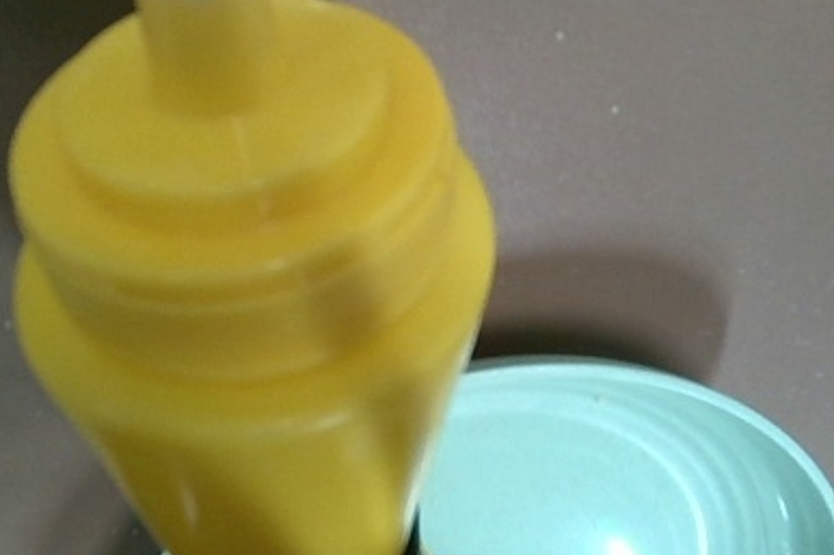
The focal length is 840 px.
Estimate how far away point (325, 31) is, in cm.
12.3
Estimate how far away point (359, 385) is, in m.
0.092
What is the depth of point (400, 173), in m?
0.107
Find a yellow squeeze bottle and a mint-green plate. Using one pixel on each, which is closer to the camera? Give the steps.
Yellow squeeze bottle: pixel (253, 273), depth ≈ 8.5 cm
Mint-green plate: pixel (629, 486), depth ≈ 24.9 cm
Depths: 8.5 < 24.9
Answer: yellow squeeze bottle
